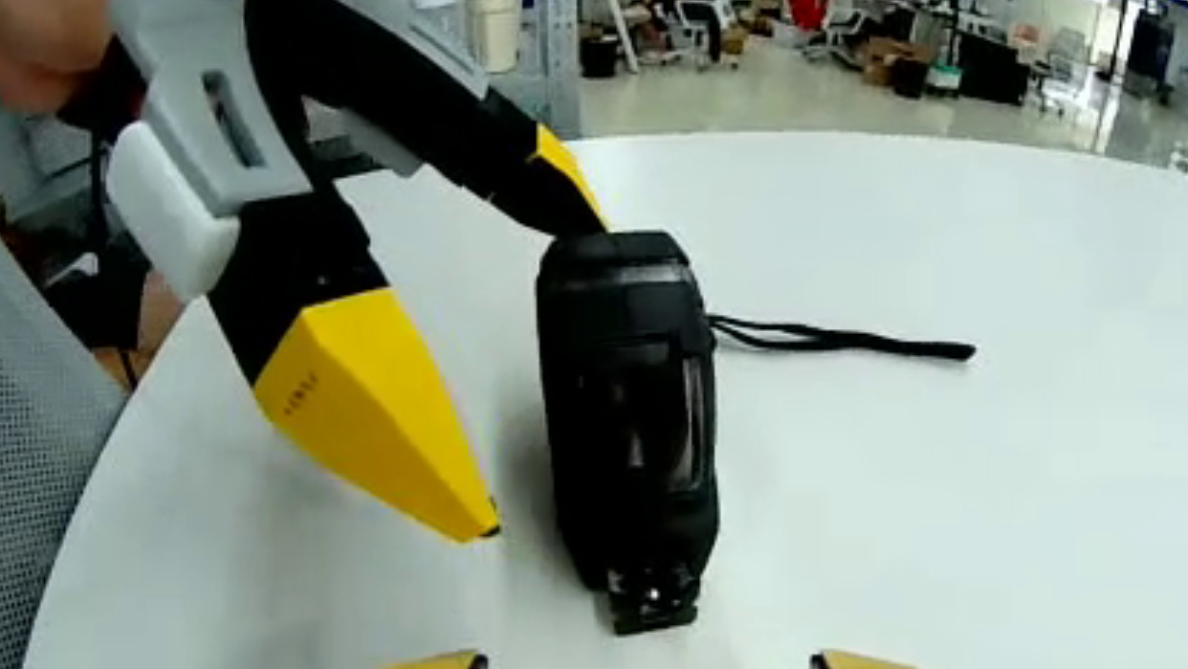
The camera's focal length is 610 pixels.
Would a ruler show the case as wider than 100 mm? Yes or no? no
Find the depth of the case. (Unit: millimeters) The camera is 144 mm from the case.
